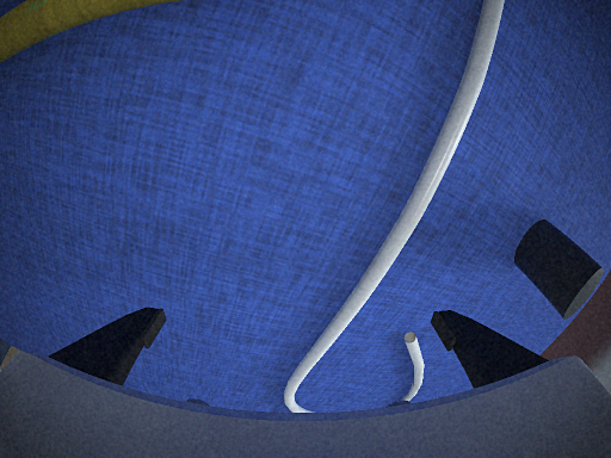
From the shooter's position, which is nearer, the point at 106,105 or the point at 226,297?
the point at 106,105

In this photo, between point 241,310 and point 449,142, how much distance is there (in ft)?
0.326

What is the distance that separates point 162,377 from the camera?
13.3 centimetres

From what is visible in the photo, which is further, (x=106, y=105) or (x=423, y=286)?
(x=423, y=286)

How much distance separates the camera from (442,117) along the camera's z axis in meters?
0.071

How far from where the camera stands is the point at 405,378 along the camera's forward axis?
0.165 metres

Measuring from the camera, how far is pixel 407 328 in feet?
0.417

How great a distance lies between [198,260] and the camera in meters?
0.089

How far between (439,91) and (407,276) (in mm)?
74

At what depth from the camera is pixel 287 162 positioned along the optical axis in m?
0.075

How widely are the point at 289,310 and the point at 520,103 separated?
5.01 inches

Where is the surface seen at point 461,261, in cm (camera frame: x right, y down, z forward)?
(7.1, 1.5, 10.6)

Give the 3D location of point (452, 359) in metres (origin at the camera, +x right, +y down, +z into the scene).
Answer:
(0.113, 0.100, 0.164)

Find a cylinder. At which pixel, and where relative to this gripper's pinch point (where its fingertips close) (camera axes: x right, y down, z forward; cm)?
(557, 267), offset (11.9, -1.4, -0.5)

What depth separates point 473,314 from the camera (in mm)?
133

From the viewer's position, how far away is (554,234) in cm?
9.0

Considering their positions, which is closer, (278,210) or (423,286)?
(278,210)

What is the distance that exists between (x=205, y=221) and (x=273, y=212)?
22 millimetres
